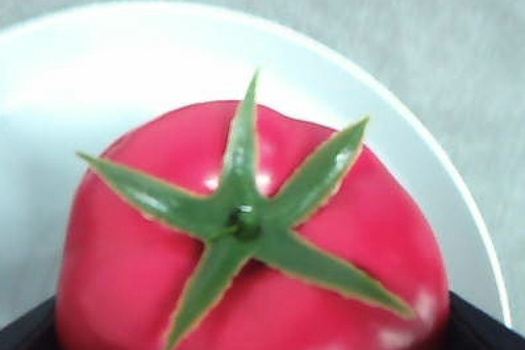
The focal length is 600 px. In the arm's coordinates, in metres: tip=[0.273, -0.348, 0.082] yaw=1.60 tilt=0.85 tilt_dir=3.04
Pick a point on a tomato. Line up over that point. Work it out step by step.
Tomato: at (250, 296)
Where the gripper would land: (258, 307)
Offset right in the picture ~ -0.005 m
Offset up in the picture ~ -0.007 m
Picture right, in the arm's axes = (cos(yaw), sin(yaw)) = (cos(1.60), sin(1.60)) = (-0.029, 1.000)
Picture up, in the arm's axes = (-sin(yaw), cos(yaw)) = (-1.000, -0.029)
Move = offset right * picture right + offset up * picture up = -0.005 * (-0.029, 1.000) + (-0.007) * (-1.000, -0.029) = (0.007, -0.005) m
New position = tip + move = (0.273, -0.348) + (0.007, -0.005) = (0.280, -0.353) m
Distance to move = sqrt(0.007**2 + (-0.005)**2) = 0.009 m
Lined up to begin with (within 0.02 m)? 0.009 < 0.02, so yes
